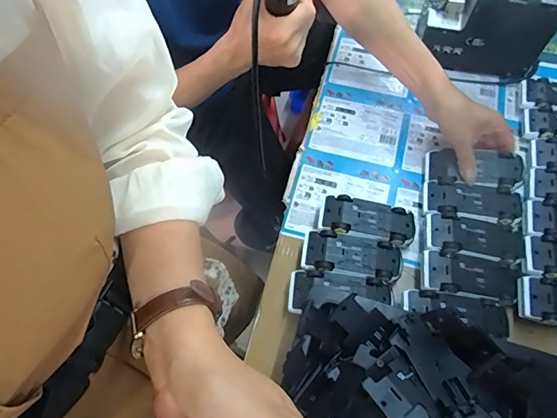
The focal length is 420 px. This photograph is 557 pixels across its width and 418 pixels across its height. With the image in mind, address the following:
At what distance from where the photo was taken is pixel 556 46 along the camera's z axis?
724 mm

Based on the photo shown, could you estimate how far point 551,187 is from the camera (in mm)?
565

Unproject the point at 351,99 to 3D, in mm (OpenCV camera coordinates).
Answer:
(121, -181, 690)

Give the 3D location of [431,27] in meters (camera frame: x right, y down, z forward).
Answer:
(0.240, -0.285, 0.654)

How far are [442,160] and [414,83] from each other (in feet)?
0.39

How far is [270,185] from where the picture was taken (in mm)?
937

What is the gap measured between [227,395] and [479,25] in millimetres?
648

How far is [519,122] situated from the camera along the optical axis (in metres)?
0.65

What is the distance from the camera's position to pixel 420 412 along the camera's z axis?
365 mm

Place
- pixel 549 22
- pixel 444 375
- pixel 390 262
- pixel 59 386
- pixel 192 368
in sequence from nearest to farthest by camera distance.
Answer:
1. pixel 192 368
2. pixel 59 386
3. pixel 444 375
4. pixel 390 262
5. pixel 549 22

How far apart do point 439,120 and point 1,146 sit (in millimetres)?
542

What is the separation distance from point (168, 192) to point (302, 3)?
32.1cm

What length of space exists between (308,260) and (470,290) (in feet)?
0.66

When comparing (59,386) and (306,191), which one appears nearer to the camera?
(59,386)

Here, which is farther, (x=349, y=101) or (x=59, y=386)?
(x=349, y=101)

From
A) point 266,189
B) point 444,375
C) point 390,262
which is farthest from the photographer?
point 266,189

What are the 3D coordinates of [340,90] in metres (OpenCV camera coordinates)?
(0.104, -0.198, 0.696)

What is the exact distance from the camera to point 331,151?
25.59 inches

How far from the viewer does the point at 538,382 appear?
15.55 inches

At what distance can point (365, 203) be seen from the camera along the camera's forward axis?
1.850 feet

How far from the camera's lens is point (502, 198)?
22.17 inches

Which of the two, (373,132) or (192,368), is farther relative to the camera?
(373,132)

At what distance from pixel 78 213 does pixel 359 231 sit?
1.341ft
